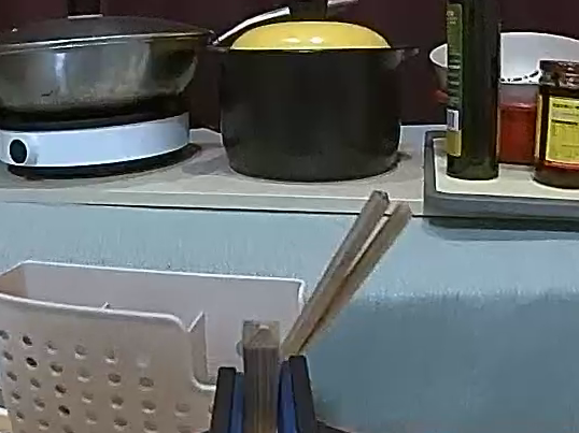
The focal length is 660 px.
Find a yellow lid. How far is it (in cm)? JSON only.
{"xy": [296, 33], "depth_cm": 70.1}
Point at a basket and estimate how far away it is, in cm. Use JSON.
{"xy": [104, 359], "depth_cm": 34.7}
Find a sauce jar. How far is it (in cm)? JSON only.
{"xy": [565, 135], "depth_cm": 61.6}
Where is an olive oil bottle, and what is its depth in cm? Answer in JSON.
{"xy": [469, 24], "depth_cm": 63.2}
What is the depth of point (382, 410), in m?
0.568
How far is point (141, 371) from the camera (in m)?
0.342
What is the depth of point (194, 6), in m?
1.090
